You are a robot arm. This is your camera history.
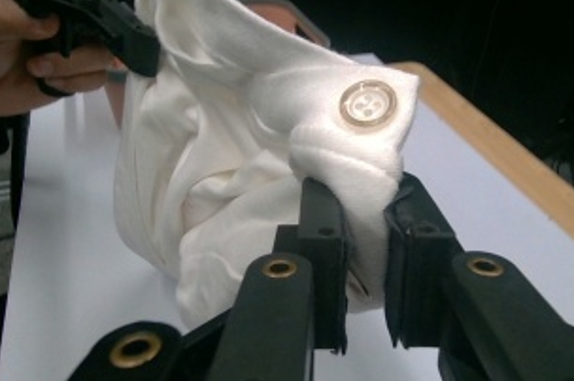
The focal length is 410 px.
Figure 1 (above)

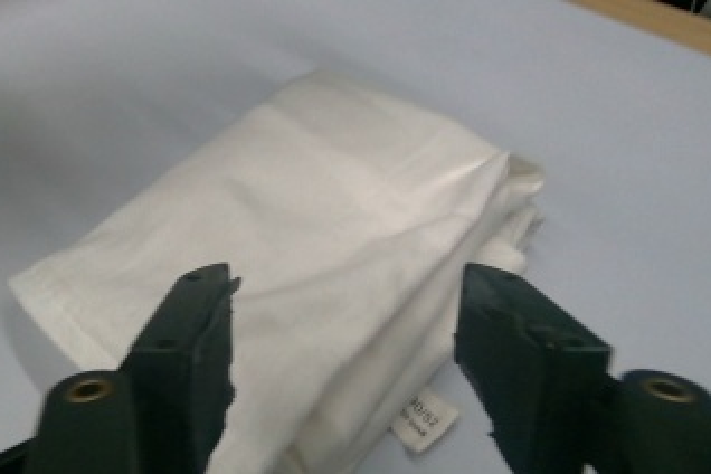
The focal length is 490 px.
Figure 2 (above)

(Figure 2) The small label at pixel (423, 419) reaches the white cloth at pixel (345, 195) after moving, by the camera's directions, 2 centimeters to the left, 8 centimeters up and 3 centimeters forward.
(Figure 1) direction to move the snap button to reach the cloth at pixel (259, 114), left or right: left
